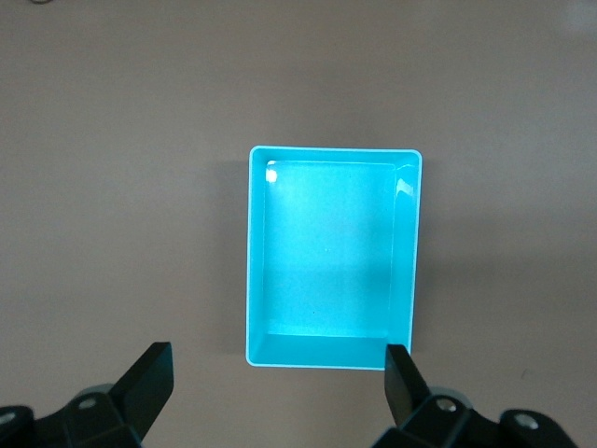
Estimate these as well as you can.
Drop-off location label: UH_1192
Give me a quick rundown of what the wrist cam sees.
An empty bright blue rectangular tray sits on a plain grey-brown surface. Two black gripper fingers come in from the bottom edge, the right one overlapping the tray's lower right corner. A bit of something dark is just visible at the top left edge.
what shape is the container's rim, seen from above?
It's a rectangle with rounded corners.
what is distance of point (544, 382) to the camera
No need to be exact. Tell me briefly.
About 64 cm from the camera.
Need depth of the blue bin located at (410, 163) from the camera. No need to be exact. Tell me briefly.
Depth: 54 cm.
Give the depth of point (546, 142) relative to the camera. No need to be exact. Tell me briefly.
60 cm.
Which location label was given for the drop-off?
UH_1192
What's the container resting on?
It's resting on a plain, smooth grey-brown surface.
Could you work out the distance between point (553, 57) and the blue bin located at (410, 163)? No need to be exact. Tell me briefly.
Straight line: 32 cm.
